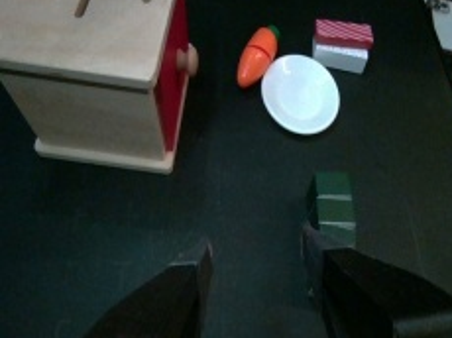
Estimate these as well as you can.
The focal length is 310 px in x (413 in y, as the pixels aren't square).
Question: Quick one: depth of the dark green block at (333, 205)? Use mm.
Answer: Approx. 305 millimetres.

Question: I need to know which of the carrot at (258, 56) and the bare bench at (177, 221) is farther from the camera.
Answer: The carrot.

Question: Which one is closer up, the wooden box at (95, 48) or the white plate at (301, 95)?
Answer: The wooden box.

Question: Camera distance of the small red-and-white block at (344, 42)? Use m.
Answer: Approx. 0.438 metres.

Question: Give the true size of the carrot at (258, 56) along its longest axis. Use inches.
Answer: Approx. 3.4 inches.

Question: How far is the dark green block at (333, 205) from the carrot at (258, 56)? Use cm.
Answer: Approx. 19.8 centimetres.

